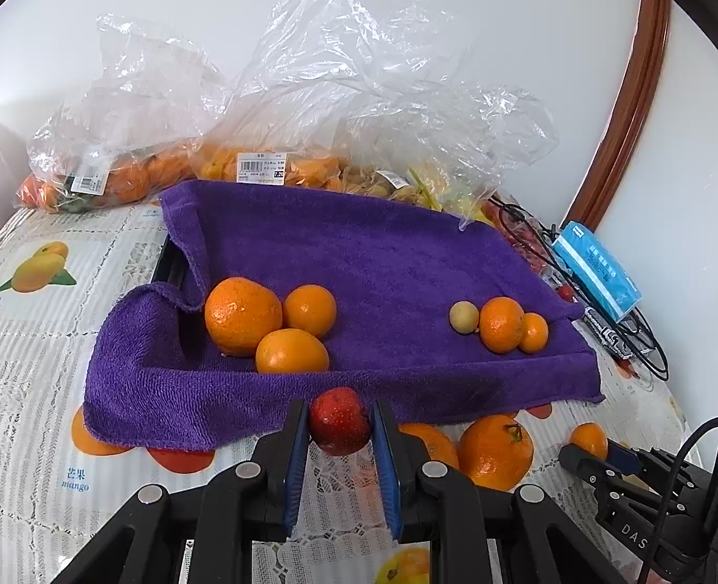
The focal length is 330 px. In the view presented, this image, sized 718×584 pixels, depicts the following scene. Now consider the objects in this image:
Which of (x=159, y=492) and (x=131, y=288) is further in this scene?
(x=131, y=288)

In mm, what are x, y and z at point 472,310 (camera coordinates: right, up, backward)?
(86, -13, -237)

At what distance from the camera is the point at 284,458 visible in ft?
0.25

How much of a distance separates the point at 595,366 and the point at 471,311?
134 millimetres

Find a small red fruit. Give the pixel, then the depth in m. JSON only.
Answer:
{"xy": [340, 419], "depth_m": 0.101}

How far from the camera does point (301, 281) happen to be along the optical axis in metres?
0.24

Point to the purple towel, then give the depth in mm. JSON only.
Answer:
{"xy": [377, 271], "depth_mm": 276}

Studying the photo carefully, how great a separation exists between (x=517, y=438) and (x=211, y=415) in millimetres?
148

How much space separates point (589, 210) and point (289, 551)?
0.79 m

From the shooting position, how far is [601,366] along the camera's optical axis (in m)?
0.28

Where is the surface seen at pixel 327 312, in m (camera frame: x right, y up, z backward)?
(-0.018, -0.012, -0.186)

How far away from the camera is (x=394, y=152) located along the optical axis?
349mm

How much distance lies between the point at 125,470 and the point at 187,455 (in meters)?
0.03

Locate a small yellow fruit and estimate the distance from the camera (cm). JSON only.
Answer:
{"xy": [465, 317], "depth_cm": 23.5}

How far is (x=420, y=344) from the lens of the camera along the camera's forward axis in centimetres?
22.2

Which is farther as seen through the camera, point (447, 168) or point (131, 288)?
point (447, 168)

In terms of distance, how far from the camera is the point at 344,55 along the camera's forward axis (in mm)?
175

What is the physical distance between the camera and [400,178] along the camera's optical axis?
383mm

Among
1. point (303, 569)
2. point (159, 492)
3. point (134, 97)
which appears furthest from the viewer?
point (134, 97)

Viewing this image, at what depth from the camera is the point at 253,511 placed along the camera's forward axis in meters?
0.06
